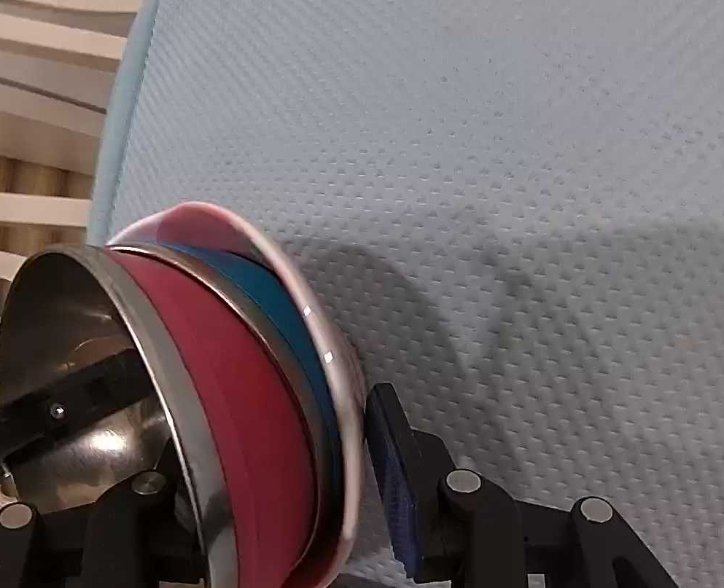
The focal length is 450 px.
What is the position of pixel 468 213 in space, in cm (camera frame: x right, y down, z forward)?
(3.3, -2.5, 13.5)

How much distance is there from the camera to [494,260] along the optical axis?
0.131 metres

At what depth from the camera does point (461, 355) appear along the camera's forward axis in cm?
13.5

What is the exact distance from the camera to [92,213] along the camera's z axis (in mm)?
232

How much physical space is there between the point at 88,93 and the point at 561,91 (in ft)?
2.743

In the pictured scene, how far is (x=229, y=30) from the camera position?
18.6cm

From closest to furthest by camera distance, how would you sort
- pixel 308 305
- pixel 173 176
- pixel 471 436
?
pixel 308 305
pixel 471 436
pixel 173 176

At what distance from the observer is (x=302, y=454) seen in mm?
97

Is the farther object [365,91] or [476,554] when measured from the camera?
[365,91]

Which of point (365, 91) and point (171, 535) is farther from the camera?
point (365, 91)

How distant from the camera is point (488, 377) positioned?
0.429 ft

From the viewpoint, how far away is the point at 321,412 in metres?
0.103

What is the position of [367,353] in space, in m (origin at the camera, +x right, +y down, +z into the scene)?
(0.002, 0.020, 0.150)

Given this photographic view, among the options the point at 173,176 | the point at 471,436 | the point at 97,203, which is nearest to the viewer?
the point at 471,436

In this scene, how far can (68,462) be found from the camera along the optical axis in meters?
0.121

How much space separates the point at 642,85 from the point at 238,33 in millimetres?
175

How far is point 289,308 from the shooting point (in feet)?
0.359

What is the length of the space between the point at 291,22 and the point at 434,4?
66mm

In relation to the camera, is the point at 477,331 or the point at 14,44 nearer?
the point at 477,331

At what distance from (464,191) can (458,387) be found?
6.0 cm

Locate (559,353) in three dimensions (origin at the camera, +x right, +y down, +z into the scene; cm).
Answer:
(5.8, 1.7, 12.1)

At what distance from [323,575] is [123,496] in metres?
0.062

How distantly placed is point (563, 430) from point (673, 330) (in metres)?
0.044
